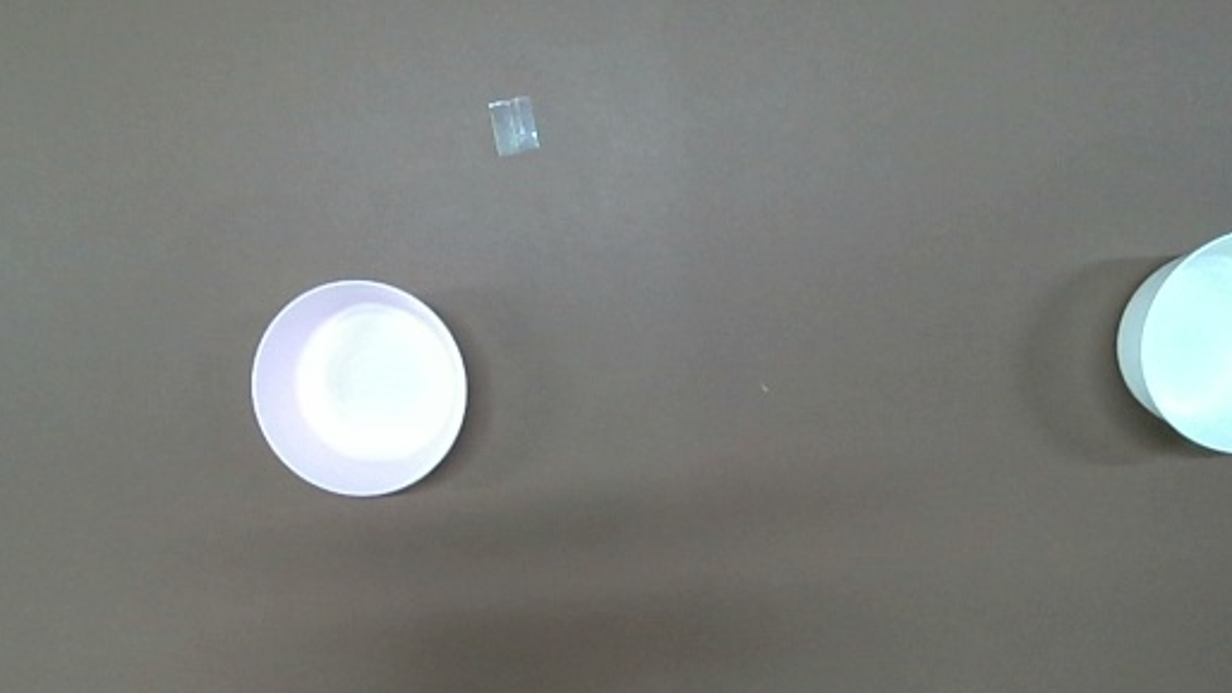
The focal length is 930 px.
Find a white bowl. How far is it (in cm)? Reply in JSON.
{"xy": [1211, 341], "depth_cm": 52.0}
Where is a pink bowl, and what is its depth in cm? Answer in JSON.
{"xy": [360, 384], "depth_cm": 55.5}
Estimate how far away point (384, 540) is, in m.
0.569
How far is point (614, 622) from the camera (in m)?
0.567
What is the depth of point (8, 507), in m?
0.578
